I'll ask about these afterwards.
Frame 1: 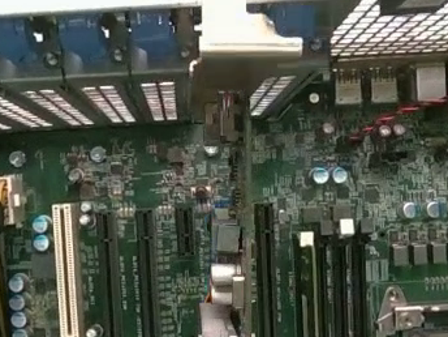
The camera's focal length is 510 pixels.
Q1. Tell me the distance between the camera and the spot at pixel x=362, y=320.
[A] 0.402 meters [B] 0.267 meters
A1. B

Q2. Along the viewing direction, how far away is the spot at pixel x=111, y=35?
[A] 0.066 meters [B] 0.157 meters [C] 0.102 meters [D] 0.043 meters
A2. B

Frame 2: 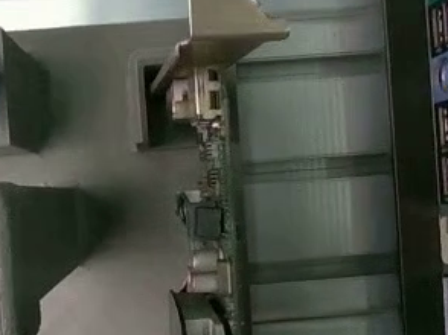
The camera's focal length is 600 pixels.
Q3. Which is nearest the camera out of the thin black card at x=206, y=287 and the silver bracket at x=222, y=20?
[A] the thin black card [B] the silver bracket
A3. B

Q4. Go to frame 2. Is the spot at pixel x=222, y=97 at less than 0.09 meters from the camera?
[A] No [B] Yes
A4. A

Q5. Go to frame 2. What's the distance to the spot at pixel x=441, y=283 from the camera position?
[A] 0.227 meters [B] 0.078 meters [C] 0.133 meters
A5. A

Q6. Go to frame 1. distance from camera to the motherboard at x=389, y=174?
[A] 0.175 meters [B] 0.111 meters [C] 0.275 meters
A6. C

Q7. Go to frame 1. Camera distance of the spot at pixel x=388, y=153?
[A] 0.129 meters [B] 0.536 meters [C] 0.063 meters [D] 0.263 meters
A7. D

